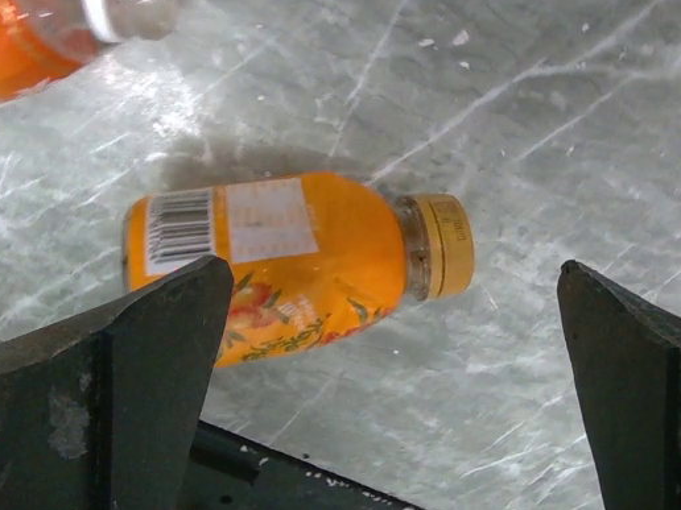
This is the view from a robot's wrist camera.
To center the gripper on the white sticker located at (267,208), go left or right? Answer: left
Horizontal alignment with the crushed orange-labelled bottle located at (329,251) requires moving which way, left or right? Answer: left
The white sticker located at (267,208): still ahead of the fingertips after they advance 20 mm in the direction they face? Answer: yes
